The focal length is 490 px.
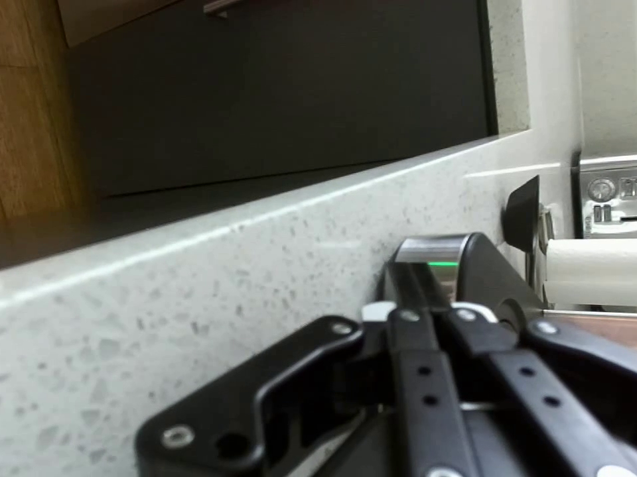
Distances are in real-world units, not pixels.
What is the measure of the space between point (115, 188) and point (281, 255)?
0.88m

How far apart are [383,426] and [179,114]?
0.79 meters

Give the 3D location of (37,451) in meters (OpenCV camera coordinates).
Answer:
(-0.049, 0.038, 0.086)

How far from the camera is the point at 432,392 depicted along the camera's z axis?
90mm

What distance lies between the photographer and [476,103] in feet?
1.78

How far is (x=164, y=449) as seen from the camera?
0.267 ft

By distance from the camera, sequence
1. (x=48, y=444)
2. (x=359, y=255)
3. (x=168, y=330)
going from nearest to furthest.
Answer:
(x=48, y=444) → (x=168, y=330) → (x=359, y=255)

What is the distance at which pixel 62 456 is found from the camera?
89mm

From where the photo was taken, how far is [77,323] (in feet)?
0.30

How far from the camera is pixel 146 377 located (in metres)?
0.10

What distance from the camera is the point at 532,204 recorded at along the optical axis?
1.218 ft

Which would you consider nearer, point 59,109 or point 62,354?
point 62,354

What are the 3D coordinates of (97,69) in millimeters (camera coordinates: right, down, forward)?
(-402, -307, 885)

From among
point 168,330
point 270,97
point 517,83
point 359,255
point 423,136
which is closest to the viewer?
point 168,330

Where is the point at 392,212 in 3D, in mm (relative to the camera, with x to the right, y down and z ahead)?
(32, -11, 213)

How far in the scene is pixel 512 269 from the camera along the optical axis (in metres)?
0.23

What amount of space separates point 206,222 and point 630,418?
110 mm

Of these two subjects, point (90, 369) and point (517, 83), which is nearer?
point (90, 369)

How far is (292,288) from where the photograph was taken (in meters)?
0.15

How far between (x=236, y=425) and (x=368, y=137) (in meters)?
0.57

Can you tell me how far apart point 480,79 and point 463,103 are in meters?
0.03

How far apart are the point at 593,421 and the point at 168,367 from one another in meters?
0.08

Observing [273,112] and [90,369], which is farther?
[273,112]
